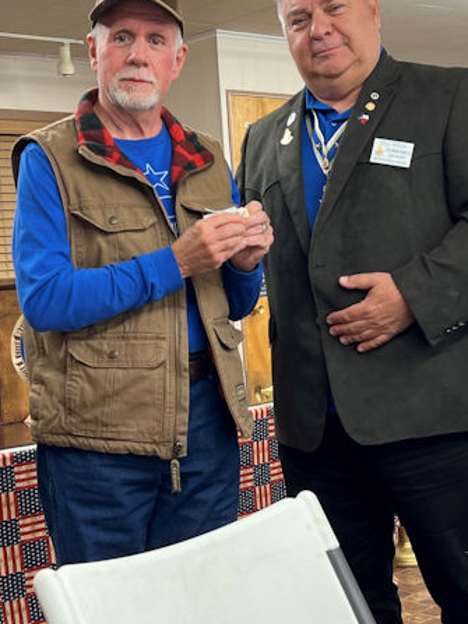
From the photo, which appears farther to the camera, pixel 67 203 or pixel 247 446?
pixel 247 446

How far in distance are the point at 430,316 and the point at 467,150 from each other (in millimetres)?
333

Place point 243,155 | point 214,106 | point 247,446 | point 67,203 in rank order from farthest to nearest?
point 214,106
point 247,446
point 243,155
point 67,203

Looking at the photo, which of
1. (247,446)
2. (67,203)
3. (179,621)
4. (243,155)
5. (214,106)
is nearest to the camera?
(179,621)

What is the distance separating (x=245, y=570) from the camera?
139cm

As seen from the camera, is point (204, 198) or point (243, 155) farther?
point (243, 155)

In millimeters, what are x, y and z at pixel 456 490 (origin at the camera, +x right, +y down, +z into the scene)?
(436, 351, 2044)

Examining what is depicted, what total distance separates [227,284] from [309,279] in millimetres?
171

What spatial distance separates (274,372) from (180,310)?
38 cm

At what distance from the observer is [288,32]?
2165mm

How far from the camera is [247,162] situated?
7.80 feet

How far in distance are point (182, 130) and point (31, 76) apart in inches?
246

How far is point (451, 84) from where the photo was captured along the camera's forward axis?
6.78 feet

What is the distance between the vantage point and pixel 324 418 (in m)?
2.09

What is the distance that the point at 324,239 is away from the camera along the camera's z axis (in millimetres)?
2065

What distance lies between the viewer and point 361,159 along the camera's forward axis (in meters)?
2.06

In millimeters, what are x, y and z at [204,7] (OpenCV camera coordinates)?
(-192, -1996, 6832)

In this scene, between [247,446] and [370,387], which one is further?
[247,446]

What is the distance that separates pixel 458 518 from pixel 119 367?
28.8 inches

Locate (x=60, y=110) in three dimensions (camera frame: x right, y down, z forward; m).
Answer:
(-1.36, -1.58, 8.24)

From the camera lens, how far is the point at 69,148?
1932 mm

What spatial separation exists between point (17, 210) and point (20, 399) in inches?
57.4

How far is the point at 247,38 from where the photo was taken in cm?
771
